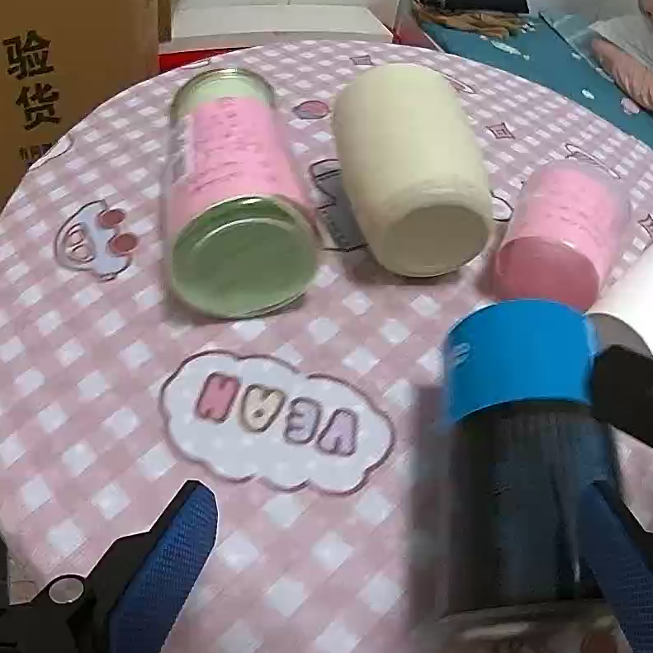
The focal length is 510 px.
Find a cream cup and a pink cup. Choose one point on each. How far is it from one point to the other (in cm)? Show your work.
Cream cup: pixel (413, 172), depth ≈ 21.8 cm
Pink cup: pixel (561, 229), depth ≈ 22.8 cm
Gap across the image ≈ 7.5 cm
Depth gap = 22.8 - 21.8 = 1.0 cm
Straight-line distance = sqrt(gap across the image^2 + depth gap^2) = sqrt(7.5^2 + 1.0^2) = 7.6 cm
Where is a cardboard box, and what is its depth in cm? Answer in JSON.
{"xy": [41, 64], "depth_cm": 68.6}
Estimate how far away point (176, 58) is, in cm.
108.0
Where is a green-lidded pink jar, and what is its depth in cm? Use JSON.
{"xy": [231, 196], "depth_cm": 18.0}
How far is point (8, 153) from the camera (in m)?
0.802
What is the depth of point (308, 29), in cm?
122.5
